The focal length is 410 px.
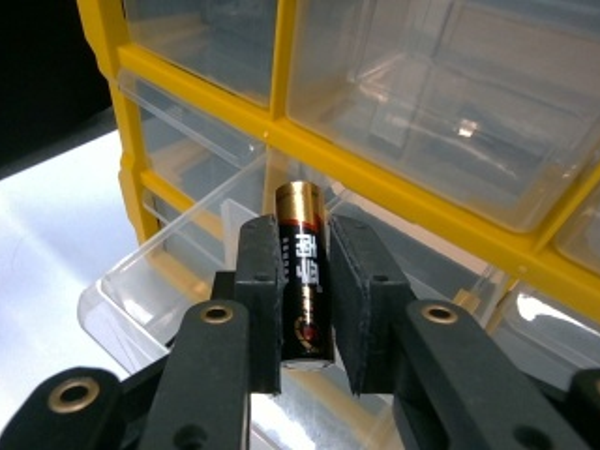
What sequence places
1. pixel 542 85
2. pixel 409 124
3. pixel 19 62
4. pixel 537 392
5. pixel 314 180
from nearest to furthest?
pixel 537 392, pixel 542 85, pixel 409 124, pixel 314 180, pixel 19 62

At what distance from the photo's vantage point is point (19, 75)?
1045mm

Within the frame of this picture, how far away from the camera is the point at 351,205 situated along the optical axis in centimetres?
19.3

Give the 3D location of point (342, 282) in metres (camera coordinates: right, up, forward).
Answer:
(0.009, -0.012, 0.088)

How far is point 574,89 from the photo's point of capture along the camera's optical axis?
0.121 metres

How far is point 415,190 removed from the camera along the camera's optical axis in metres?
0.169

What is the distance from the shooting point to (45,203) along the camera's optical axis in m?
0.430

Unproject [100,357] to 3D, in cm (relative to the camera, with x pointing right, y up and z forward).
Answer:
(-16.2, -10.8, 31.8)

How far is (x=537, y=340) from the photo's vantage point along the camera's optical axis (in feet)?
0.548

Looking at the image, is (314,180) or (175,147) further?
(175,147)

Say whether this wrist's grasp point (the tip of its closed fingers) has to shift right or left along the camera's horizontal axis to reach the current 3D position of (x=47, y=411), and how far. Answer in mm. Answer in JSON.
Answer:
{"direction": "left", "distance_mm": 32}

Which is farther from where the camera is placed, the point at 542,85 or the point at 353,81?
the point at 353,81

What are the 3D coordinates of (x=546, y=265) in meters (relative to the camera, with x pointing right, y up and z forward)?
(0.085, -0.014, 0.148)

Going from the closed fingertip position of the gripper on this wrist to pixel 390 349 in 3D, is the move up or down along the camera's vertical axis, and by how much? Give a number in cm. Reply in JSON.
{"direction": "down", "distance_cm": 1.7}

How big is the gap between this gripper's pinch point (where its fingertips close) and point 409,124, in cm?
7.6

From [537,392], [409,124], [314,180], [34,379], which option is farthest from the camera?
[34,379]

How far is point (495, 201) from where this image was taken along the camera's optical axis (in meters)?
0.153

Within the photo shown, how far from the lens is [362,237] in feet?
0.307

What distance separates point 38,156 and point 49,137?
7.0 centimetres

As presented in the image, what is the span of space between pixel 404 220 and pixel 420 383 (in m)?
0.122

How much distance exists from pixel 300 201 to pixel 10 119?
4.300ft

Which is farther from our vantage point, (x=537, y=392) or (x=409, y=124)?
(x=409, y=124)

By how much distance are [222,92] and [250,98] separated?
2.0 centimetres

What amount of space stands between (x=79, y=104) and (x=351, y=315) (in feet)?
4.735

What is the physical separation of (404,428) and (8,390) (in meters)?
0.339

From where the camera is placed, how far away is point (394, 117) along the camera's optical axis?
0.525ft

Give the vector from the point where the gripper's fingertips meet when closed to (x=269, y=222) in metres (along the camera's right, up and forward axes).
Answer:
(-0.008, 0.007, -0.009)
